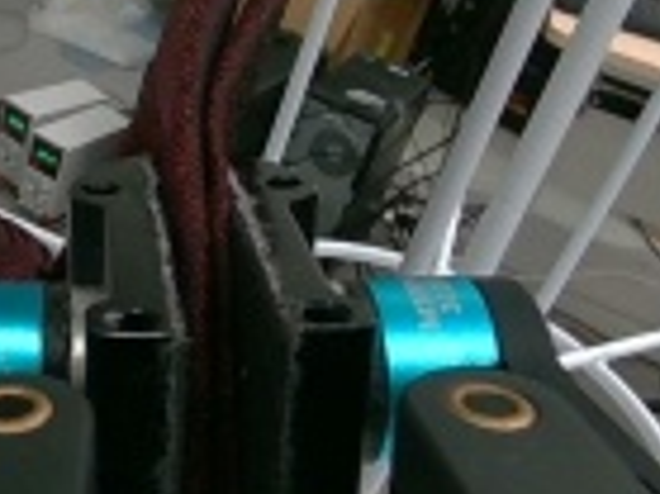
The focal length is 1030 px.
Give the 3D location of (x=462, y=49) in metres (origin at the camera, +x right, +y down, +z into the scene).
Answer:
(0.323, -0.507, 2.780)

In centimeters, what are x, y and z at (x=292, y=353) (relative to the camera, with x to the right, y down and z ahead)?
(-0.3, 0.8, 8.3)

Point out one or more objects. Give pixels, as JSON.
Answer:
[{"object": "bow tie", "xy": [206, 230]}]

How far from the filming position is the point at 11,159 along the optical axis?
180.8 centimetres

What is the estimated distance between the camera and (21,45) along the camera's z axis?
2.424 metres

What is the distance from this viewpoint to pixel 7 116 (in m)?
1.791

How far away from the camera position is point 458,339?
0.088 m

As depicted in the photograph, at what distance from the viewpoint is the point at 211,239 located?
0.106 meters

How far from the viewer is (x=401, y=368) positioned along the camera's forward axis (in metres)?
0.087

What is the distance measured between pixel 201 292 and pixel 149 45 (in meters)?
2.678

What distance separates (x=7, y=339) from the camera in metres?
0.082

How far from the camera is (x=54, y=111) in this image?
181.0 cm
